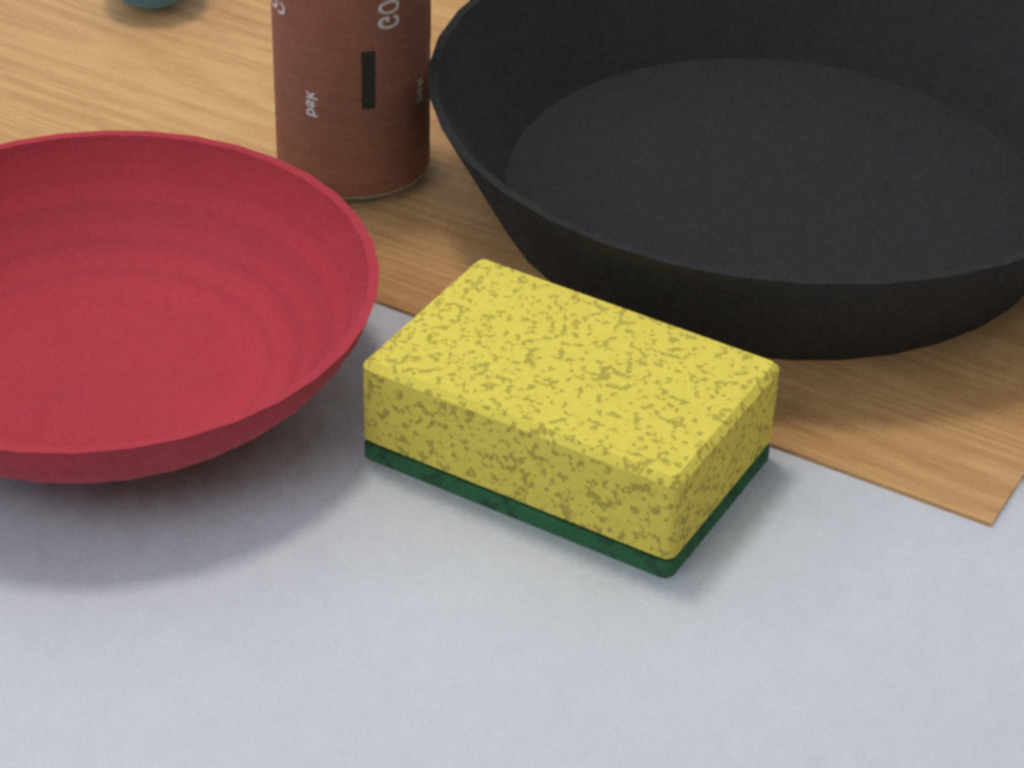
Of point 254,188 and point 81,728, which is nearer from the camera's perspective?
point 81,728

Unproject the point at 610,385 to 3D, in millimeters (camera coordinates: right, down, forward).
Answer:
(28, 0, 624)

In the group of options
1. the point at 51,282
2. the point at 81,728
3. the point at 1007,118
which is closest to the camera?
the point at 81,728

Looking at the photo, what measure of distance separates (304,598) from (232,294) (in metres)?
0.137

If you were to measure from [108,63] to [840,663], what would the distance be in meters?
0.393

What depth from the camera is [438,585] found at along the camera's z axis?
60.7 cm

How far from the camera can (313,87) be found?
28.78 inches

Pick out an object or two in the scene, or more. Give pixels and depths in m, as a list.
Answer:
- sponge (571, 415): 0.612 m

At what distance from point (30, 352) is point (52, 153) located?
7.3 centimetres

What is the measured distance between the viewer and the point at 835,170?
2.554 feet

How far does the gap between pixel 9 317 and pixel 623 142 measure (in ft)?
0.747

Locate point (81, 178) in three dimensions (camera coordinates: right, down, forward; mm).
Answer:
(-139, -66, 719)

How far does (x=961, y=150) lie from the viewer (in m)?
0.792

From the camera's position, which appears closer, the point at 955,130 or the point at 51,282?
the point at 51,282

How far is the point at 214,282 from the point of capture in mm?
708

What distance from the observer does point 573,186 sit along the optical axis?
0.765 metres

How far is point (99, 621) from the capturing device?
592 millimetres

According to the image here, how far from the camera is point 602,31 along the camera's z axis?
0.825m
